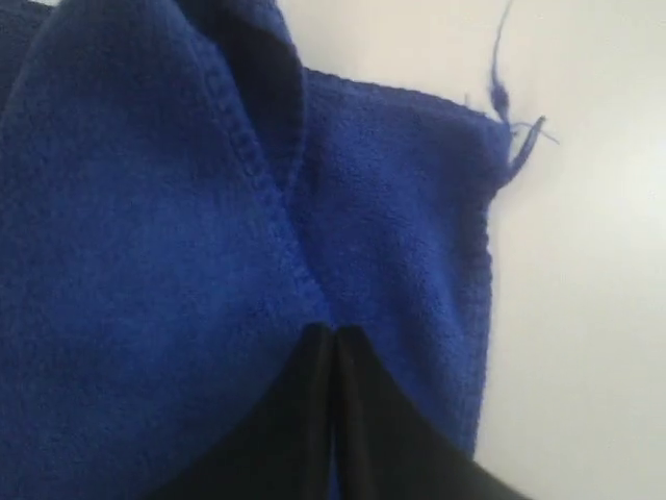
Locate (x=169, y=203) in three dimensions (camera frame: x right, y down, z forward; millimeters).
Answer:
(-41, -6, 130)

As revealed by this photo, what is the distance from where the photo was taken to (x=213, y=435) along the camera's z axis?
0.122 meters

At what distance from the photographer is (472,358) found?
13.6 cm

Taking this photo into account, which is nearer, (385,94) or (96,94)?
(96,94)

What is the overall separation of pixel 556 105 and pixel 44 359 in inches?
6.09

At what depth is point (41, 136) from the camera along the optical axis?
12.3 cm

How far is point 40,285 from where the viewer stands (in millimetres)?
118

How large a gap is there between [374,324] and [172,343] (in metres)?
0.052

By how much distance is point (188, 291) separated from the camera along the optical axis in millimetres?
127

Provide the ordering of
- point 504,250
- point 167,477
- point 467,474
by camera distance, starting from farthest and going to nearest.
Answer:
point 504,250 → point 167,477 → point 467,474

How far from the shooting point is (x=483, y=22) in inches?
6.50

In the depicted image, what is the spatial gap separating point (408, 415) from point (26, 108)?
0.111 m

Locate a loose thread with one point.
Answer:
(502,96)

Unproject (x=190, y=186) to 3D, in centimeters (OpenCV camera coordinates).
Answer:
(-3.6, -1.1, 13.2)

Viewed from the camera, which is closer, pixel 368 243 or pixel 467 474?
pixel 467 474

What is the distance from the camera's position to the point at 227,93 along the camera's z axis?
130mm

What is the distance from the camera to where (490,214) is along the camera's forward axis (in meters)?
0.149

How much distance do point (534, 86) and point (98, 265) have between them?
13.4 cm
